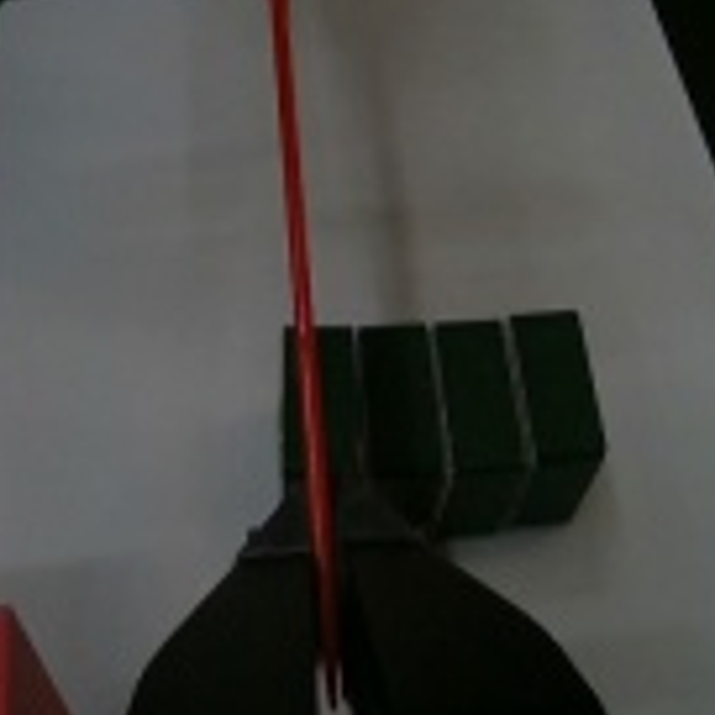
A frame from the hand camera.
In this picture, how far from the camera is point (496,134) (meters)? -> 0.286
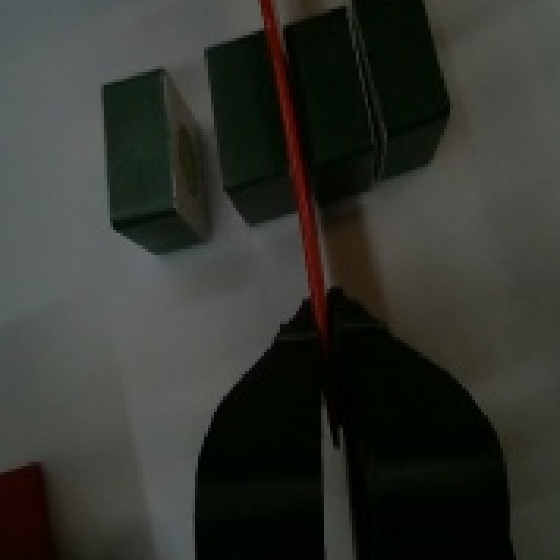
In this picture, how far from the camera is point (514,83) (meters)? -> 0.145
